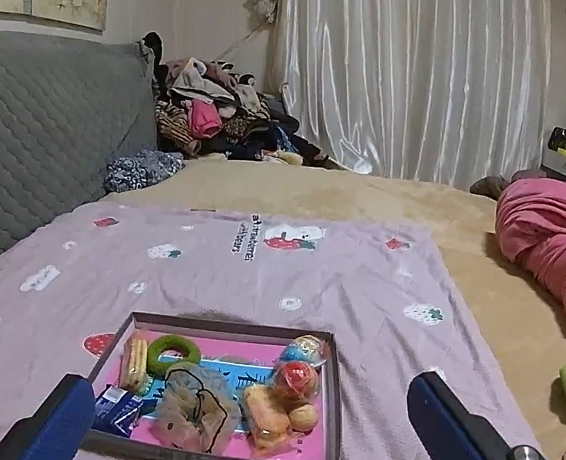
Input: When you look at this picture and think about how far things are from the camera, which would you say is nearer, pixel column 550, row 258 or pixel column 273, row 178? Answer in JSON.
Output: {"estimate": "pixel column 550, row 258"}
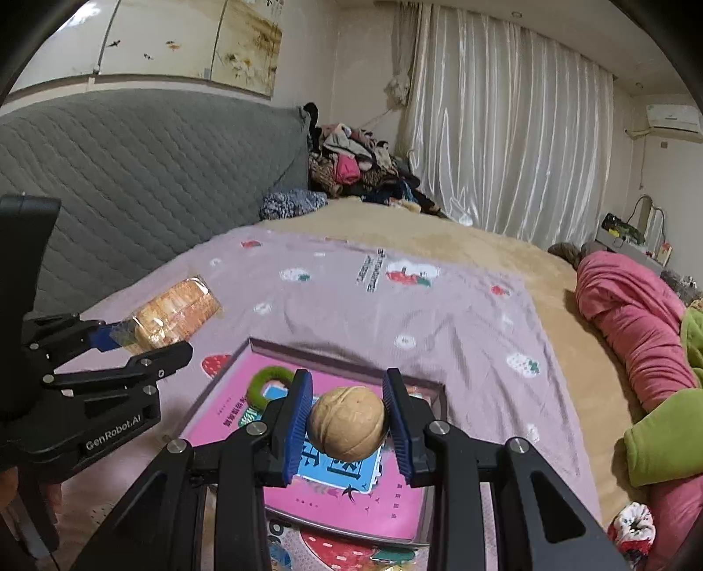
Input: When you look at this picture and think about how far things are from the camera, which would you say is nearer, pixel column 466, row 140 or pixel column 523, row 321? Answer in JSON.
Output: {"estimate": "pixel column 523, row 321"}
